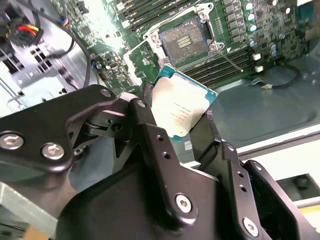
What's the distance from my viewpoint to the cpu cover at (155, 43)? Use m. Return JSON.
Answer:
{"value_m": 0.284}
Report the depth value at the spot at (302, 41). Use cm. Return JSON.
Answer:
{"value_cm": 27.5}
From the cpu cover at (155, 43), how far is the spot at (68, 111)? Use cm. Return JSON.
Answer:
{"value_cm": 23.1}
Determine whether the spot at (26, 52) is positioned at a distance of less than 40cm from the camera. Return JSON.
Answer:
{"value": true}
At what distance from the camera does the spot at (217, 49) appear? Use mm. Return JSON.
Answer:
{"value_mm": 287}
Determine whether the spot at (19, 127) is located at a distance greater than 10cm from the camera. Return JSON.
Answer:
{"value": false}
